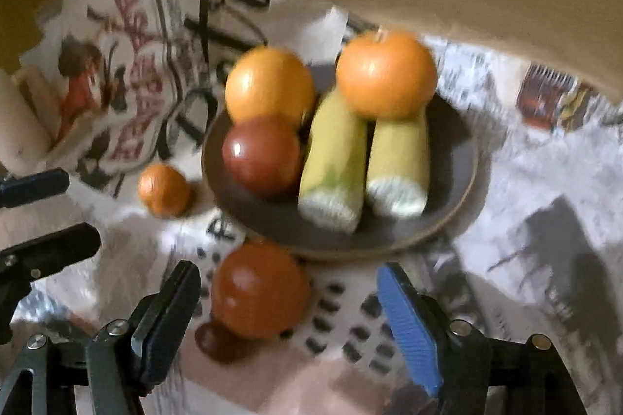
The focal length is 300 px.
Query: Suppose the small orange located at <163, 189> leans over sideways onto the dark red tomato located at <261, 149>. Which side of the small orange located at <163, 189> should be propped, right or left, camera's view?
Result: right
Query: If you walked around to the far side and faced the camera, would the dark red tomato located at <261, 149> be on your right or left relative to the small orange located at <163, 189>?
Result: left
